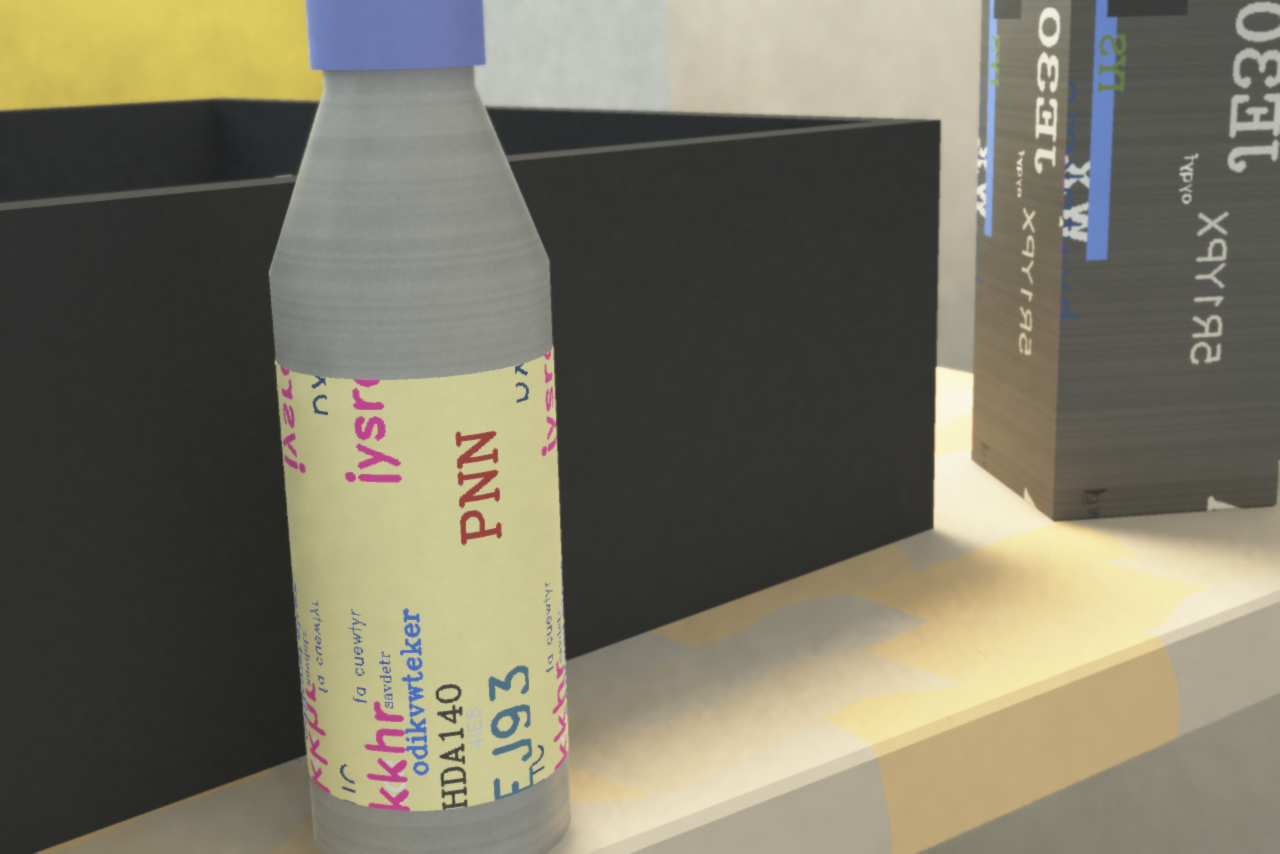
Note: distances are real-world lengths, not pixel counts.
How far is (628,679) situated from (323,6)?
0.178 m

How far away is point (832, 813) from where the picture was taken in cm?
34.2

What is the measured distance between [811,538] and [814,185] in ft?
0.316

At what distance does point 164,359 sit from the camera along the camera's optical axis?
0.314 metres

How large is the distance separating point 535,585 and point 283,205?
9.4 centimetres

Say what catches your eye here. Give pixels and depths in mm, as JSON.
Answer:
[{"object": "bottle", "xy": [420, 451], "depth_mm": 276}]

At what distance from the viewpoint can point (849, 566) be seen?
461 mm

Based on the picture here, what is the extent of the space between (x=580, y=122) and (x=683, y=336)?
171 millimetres

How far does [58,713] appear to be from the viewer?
31.0 centimetres

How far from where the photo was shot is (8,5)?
1012 mm

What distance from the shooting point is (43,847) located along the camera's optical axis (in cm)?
31.2

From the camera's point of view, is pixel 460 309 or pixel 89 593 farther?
pixel 89 593

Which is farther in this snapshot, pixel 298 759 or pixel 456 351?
pixel 298 759

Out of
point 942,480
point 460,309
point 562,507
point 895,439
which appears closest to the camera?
point 460,309

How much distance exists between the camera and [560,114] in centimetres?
56.3

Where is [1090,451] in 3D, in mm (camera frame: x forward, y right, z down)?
(492, 134, 7)

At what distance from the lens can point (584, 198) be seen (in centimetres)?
37.9

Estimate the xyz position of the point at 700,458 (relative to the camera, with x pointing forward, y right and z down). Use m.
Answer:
(0.419, 0.015, 0.008)
